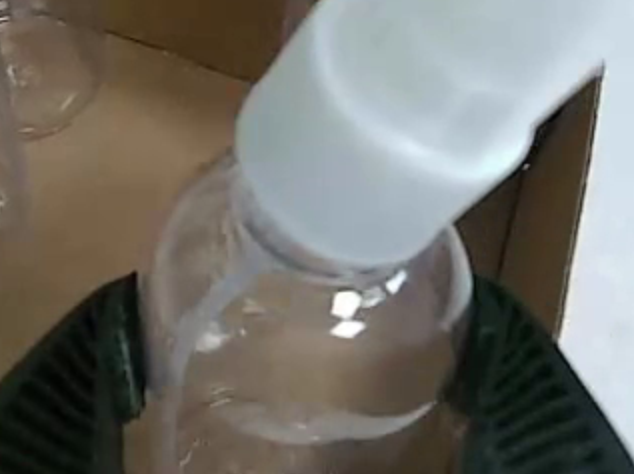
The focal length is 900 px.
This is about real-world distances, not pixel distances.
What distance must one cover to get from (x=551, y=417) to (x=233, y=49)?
0.482 feet

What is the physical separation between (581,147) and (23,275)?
12.2 cm

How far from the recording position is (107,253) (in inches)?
8.04

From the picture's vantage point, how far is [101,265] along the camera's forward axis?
0.665 feet

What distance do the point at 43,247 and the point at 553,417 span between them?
0.441ft

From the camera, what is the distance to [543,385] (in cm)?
11.0

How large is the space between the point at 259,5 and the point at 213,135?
0.036 m

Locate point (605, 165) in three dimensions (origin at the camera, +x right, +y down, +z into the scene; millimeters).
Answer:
(76, -19, 240)

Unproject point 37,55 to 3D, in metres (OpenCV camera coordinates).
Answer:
(-0.065, -0.043, 0.209)

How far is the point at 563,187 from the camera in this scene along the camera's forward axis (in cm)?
18.3

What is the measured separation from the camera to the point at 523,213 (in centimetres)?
21.2

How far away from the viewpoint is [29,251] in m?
0.202

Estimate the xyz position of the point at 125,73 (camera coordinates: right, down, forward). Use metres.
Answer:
(-0.050, -0.042, 0.231)

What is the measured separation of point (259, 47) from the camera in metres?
0.222

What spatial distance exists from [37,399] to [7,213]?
0.107m

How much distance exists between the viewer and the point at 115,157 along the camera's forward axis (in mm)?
218

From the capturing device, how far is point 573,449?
0.323 ft
